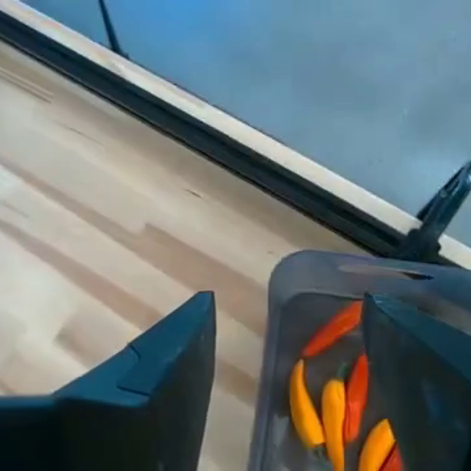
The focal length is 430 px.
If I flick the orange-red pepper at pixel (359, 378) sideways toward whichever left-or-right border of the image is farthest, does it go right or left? left
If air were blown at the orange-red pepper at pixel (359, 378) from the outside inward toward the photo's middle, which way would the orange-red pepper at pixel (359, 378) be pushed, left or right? left
